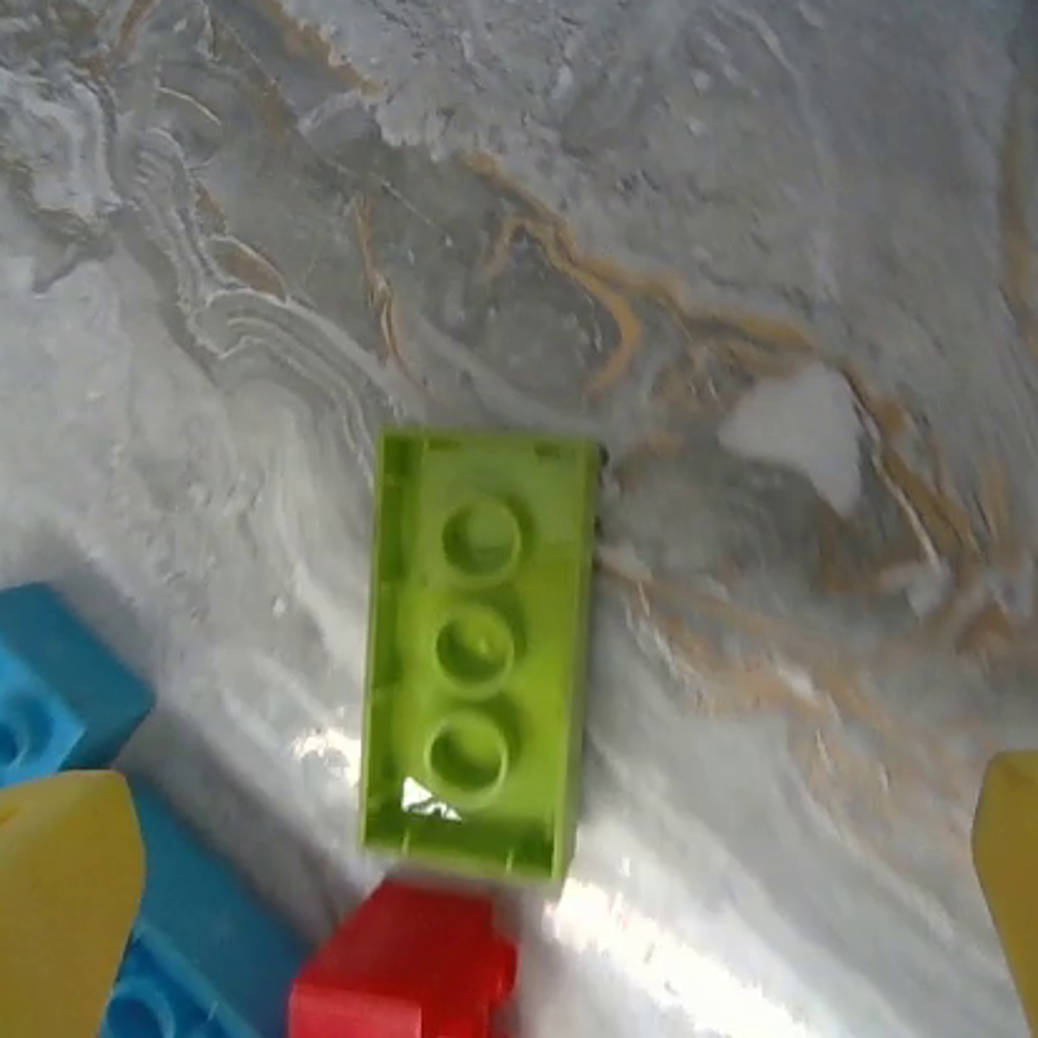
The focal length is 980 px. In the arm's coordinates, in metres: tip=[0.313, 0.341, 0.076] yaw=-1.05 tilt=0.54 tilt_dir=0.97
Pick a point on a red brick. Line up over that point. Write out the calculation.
Red brick: at (404, 964)
Going straight down, the gripper lands at: (650, 683)
Gap right in the image ≈ -0.032 m
Gap up in the image ≈ -0.036 m
Image right, in the arm's axes = (cos(yaw), sin(yaw)) = (cos(-1.05), sin(-1.05)) = (0.498, -0.867)
Image up, in the arm's axes = (-sin(yaw), cos(yaw)) = (0.867, 0.498)
Move = gap right * image right + gap up * image up = -0.032 * (0.498, -0.867) + (-0.036) * (0.867, 0.498) = (-0.047, 0.010) m
New position = tip + move = (0.313, 0.341) + (-0.047, 0.010) = (0.266, 0.351) m
Length of the move = sqrt((-0.047)^2 + 0.010^2) = 0.048 m
Already lined up (within 0.02 m)? 0.048 >= 0.02, so no
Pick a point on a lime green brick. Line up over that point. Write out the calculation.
Lime green brick: at (475, 650)
Going straight down, the gripper lands at: (650, 683)
Gap right in the image ≈ -0.025 m
Gap up in the image ≈ 0.006 m
Image right, in the arm's axes = (cos(yaw), sin(yaw)) = (cos(-1.05), sin(-1.05)) = (0.498, -0.867)
Image up, in the arm's axes = (-sin(yaw), cos(yaw)) = (0.867, 0.498)
Move = gap right * image right + gap up * image up = -0.025 * (0.498, -0.867) + 0.006 * (0.867, 0.498) = (-0.007, 0.025) m
New position = tip + move = (0.313, 0.341) + (-0.007, 0.025) = (0.306, 0.366) m
Length of the move = sqrt((-0.007)^2 + 0.025^2) = 0.026 m
Already lined up (within 0.02 m)? 0.026 >= 0.02, so no
